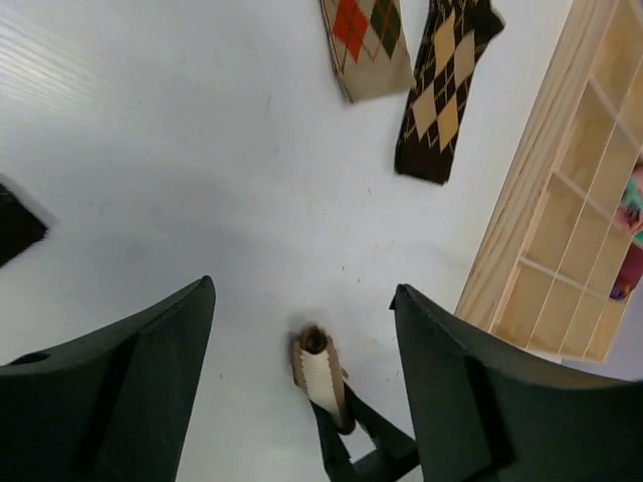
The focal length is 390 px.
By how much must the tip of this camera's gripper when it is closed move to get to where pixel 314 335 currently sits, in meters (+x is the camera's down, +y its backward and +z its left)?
(0.062, -0.191, -0.002)

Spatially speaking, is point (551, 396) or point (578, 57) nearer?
point (551, 396)

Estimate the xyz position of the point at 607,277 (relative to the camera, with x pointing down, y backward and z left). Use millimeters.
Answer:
(56, -637, -471)

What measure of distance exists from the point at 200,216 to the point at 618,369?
2.605ft

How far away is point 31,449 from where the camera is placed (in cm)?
6.0

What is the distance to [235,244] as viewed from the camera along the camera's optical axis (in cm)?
30.3

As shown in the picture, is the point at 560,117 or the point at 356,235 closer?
the point at 356,235

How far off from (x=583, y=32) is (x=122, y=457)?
1.909 ft

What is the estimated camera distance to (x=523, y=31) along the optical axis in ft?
1.41

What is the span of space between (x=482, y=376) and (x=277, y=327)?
288 millimetres

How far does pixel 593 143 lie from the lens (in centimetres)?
51.5

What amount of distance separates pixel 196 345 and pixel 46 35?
7.79 inches

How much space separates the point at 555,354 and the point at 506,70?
41.4cm

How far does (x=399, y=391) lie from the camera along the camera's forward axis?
18.55 inches

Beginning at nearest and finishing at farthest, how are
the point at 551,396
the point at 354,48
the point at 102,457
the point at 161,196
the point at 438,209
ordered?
the point at 551,396
the point at 102,457
the point at 161,196
the point at 354,48
the point at 438,209

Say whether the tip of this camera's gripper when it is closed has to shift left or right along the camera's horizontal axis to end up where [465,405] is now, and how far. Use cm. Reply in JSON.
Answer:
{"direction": "right", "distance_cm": 3.5}

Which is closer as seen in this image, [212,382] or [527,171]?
[212,382]

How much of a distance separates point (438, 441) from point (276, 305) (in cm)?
25.3

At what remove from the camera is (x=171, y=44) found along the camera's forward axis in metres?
0.24

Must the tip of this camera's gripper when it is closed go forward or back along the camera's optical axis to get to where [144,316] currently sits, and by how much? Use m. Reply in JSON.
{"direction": "back", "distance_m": 0.046}

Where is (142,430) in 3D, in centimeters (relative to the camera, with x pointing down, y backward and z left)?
(4.4, -9.1, 4.2)

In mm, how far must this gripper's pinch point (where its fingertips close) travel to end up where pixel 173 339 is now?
54

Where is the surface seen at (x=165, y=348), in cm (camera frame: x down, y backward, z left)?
(2.8, -10.3, 4.1)

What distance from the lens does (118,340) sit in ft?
0.28

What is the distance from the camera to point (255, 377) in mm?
347

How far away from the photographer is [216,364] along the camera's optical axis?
1.054ft

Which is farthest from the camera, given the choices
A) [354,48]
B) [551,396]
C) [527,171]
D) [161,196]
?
[527,171]
